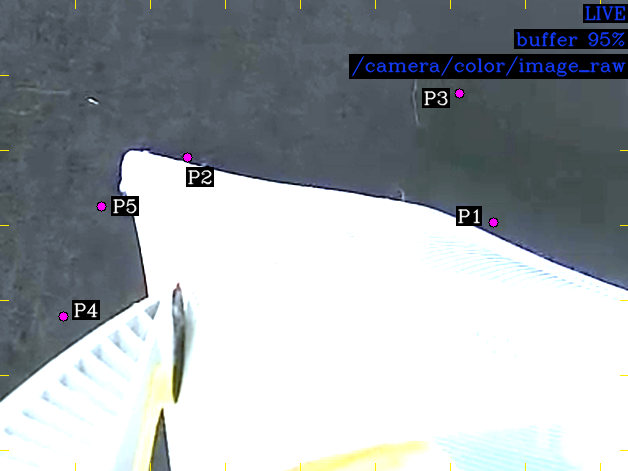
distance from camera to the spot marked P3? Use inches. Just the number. 12
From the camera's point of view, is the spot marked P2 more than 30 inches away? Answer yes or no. No.
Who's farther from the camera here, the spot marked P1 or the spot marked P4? spot marked P1
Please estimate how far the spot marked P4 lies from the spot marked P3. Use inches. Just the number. 7
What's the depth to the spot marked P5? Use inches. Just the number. 10
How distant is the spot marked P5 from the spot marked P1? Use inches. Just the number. 6
